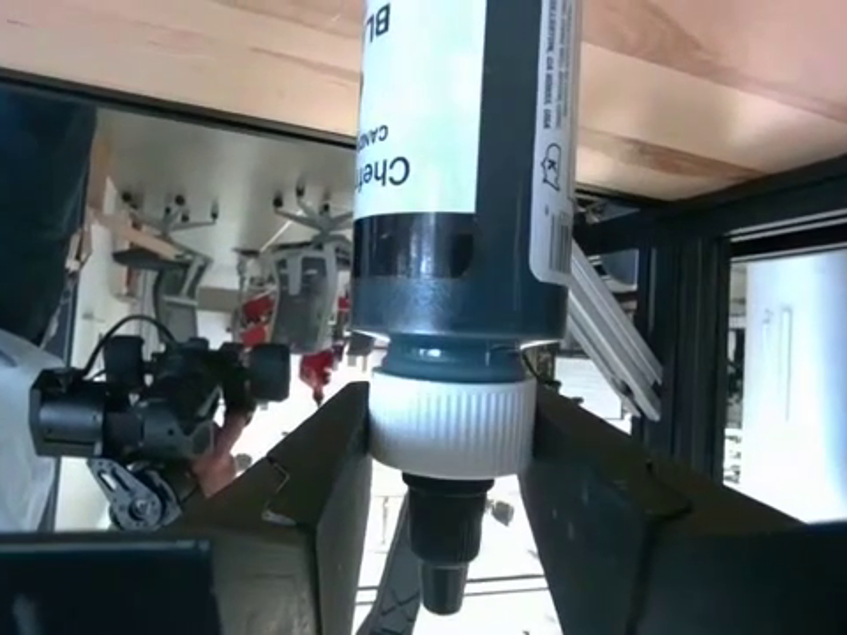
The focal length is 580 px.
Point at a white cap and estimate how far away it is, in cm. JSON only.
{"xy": [450, 429], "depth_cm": 8.6}
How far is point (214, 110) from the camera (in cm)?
20.7
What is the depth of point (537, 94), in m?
0.084
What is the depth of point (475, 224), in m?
0.083
